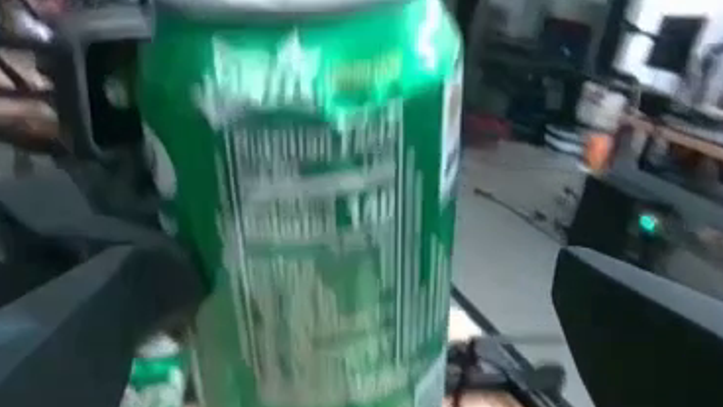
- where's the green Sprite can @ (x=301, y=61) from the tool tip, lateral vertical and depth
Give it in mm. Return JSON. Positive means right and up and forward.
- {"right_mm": -12, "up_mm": 35, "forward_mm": 16}
